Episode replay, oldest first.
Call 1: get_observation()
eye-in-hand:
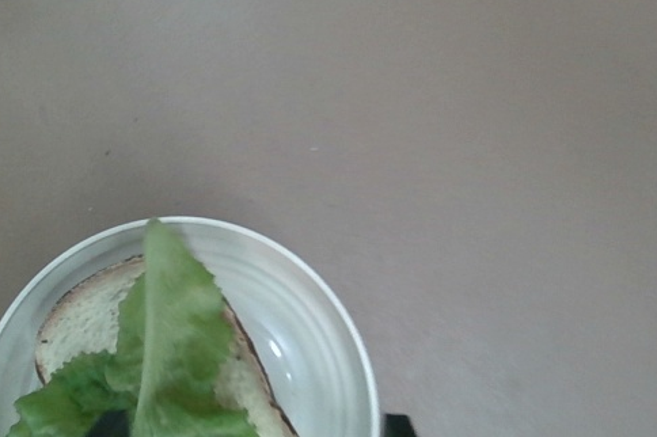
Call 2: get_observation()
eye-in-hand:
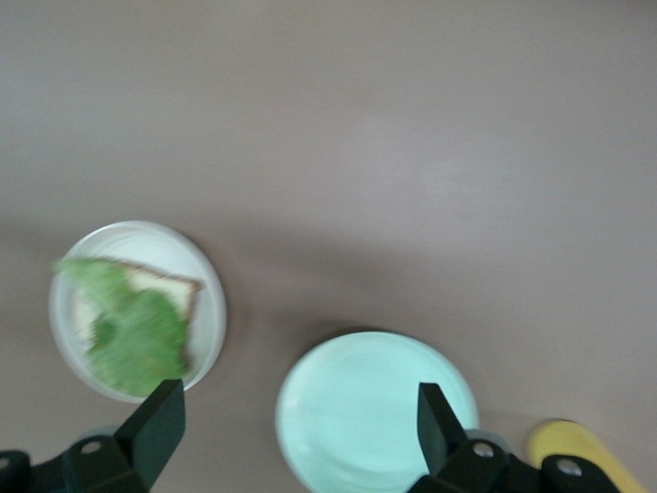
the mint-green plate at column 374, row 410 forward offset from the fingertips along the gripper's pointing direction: 0.24 meters
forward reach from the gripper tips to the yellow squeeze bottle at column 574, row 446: 0.18 meters
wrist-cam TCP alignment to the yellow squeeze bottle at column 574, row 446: right: 0.24 meters; down: 0.15 meters
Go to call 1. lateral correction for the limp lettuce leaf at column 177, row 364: left: 0.04 meters
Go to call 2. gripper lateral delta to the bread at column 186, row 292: left: 0.14 meters
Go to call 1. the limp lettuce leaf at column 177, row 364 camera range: 0.24 meters
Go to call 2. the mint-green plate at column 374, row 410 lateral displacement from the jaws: right: 0.06 meters
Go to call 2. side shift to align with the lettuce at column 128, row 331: left: 0.20 meters
